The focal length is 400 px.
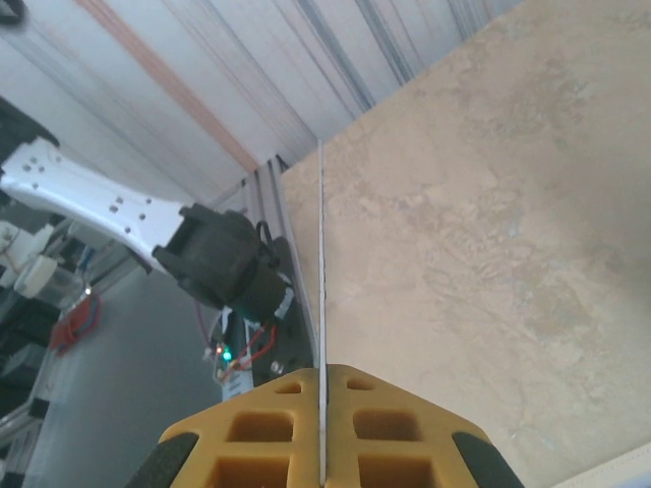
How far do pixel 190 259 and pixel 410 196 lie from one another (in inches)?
9.72

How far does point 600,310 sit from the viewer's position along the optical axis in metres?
0.279

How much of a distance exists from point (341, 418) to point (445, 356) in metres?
0.281

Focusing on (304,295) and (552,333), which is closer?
(552,333)

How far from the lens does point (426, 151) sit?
483mm

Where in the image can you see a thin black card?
[322, 255]

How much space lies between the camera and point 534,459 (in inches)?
9.95

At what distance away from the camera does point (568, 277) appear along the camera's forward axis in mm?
305

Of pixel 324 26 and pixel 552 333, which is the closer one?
pixel 552 333

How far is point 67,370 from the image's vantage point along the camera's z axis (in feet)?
2.274

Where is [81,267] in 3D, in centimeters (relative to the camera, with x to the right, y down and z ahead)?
(-57.8, 6.3, 95.3)

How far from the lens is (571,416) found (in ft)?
0.835

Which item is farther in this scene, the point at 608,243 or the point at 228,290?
the point at 228,290

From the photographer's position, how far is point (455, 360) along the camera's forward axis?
1.043 feet

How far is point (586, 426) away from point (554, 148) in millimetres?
250

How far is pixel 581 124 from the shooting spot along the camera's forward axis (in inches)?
14.90

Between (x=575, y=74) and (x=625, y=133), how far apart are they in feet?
0.356

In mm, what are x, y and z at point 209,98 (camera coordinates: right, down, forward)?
(-177, -223, 620)
